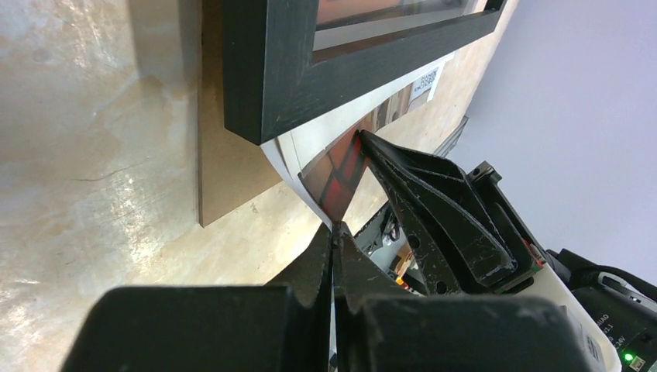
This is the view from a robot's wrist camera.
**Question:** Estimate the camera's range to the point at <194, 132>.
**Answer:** 0.119 metres

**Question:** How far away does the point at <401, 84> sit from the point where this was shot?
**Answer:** 0.270 metres

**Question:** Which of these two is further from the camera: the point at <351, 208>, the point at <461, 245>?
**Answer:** the point at <351, 208>

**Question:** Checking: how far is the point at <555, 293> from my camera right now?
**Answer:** 0.177 metres

